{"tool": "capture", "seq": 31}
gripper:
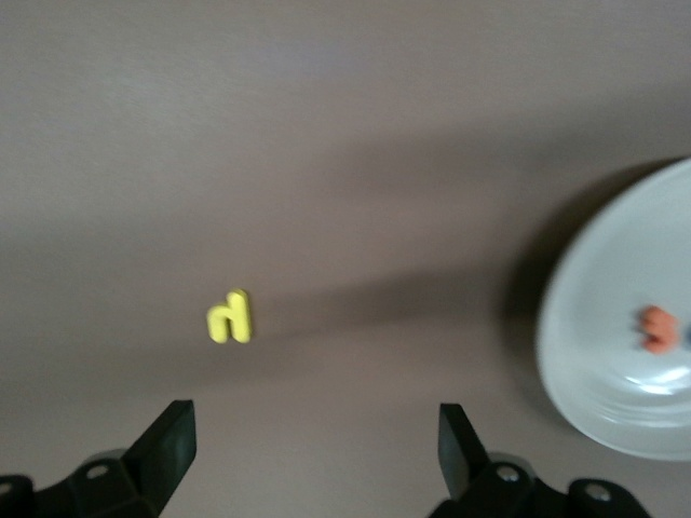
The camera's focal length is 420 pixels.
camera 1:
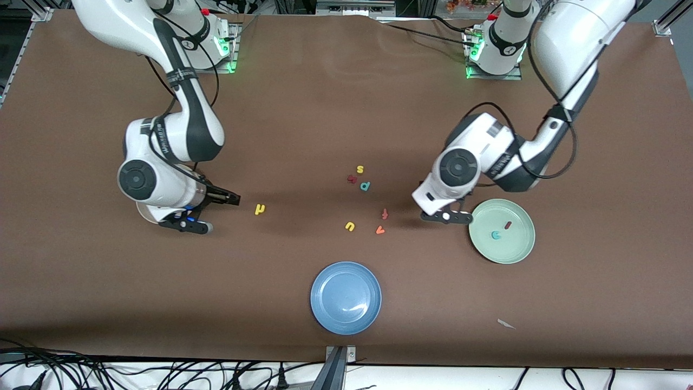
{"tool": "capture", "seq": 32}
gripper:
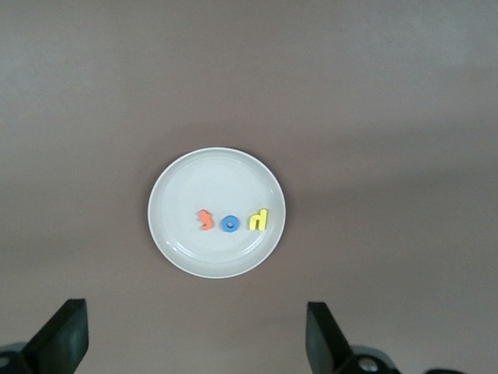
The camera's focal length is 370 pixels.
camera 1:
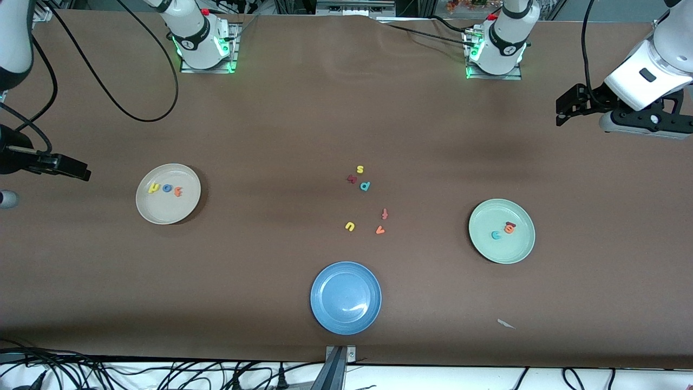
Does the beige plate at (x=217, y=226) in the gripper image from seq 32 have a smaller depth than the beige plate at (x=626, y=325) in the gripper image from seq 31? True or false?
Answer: False.
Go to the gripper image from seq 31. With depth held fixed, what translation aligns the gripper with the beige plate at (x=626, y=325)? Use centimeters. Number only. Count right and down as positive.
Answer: (18.8, -0.7)
